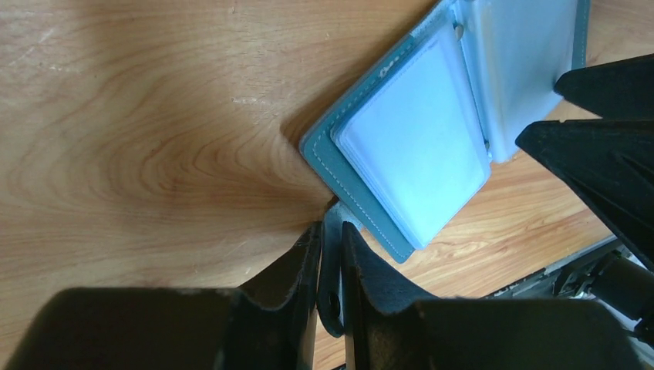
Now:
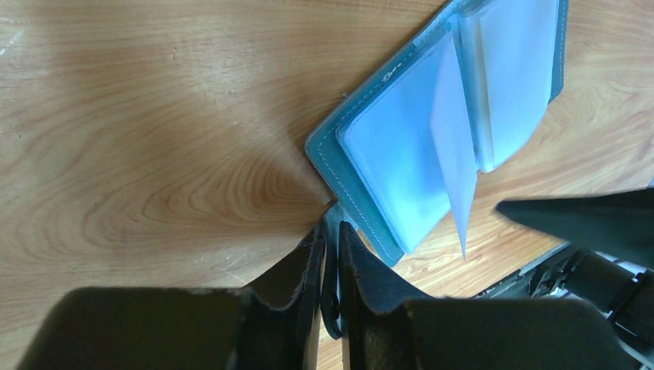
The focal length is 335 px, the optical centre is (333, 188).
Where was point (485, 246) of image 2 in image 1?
[512, 238]
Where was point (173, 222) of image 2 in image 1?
[220, 176]
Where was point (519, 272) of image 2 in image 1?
[544, 271]
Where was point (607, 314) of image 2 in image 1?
[635, 321]
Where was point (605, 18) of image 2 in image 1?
[653, 4]
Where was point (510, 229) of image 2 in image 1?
[538, 223]
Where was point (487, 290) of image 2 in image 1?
[511, 286]
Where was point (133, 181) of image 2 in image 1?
[187, 131]
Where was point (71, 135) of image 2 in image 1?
[138, 79]
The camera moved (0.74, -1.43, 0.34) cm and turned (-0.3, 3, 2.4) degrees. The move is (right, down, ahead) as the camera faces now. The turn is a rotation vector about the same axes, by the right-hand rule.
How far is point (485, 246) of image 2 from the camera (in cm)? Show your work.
In image 1: (512, 238)
Lens distortion: small
With the camera's turn undone = (512, 238) rotated by (0.3, -3, -2.4) degrees = (492, 228)
Shift in y = 228 − 246 = -18 px
Pixels from centre = 228 − 188 = 40 px
Depth = (focal length × move down − pixels from centre × move ahead) / shift = (335 × (-1.43) − 40 × 0.34) / (-18) = (-479.05 − 13.6) / (-18) = -492.65 / (-18) = 27.4 cm
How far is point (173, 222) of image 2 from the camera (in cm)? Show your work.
In image 1: (220, 176)
Lens distortion: small
With the camera's turn undone = (220, 176) rotated by (0.3, -3, -2.4) degrees = (200, 179)
Shift in y = 179 − 222 = -43 px
Pixels from centre = 179 − 188 = -9 px
Depth = (focal length × move down − pixels from centre × move ahead) / shift = (335 × (-1.43) − (-9) × 0.34) / (-43) = (-479.05 − (-3.06)) / (-43) = -475.99 / (-43) = 11.1 cm
